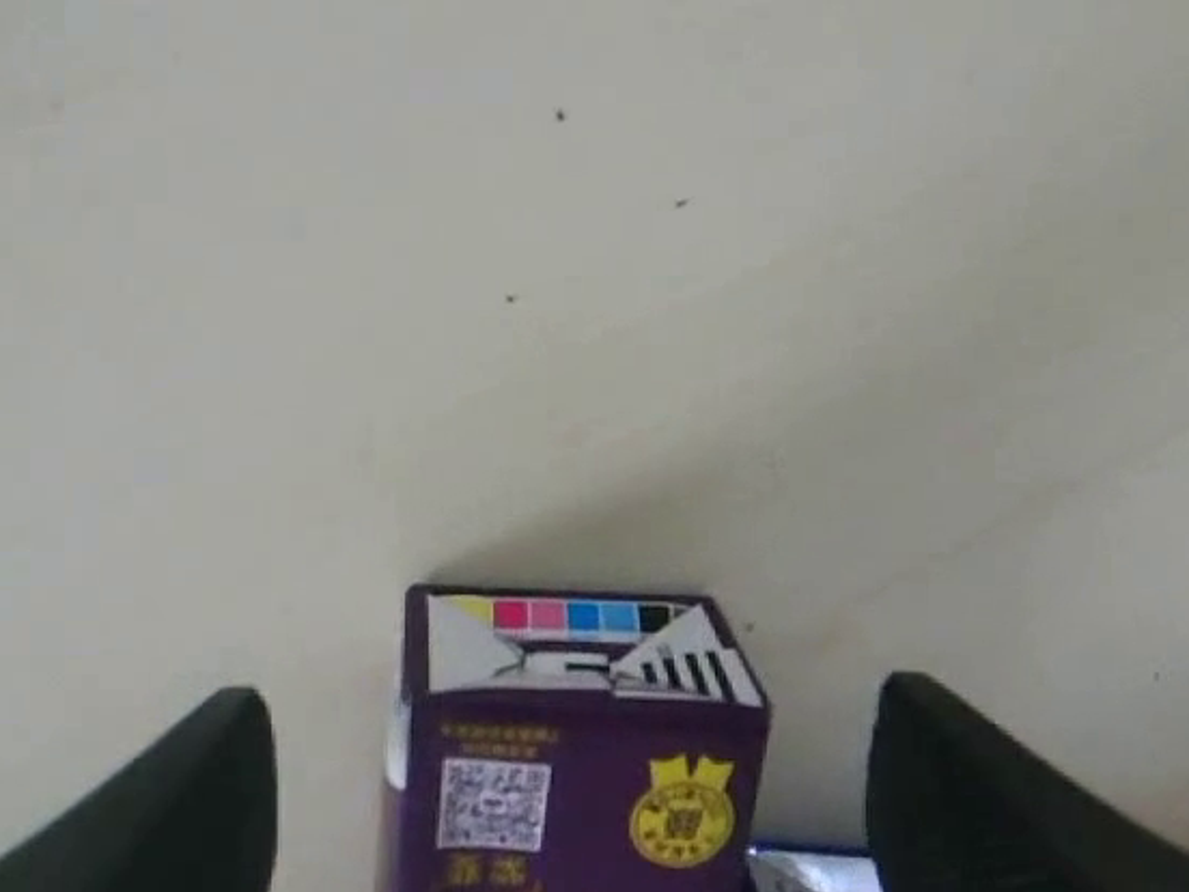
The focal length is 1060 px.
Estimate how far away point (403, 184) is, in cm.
14.2
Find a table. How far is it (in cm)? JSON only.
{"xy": [541, 283], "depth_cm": 14.8}
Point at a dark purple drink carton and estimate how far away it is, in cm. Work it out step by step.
Location: (571, 843)
Edge pixels: (384, 802), (751, 831)
Span in pixels = √((751 - 384)² + (831 - 802)²) = 368 px
Real span ≈ 4.9 cm
Depth = focal length · real span / span in pixels = 1060 · 4.9 / 368 = 14.1 cm
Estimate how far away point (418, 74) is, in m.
0.138
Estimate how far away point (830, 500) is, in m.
0.163
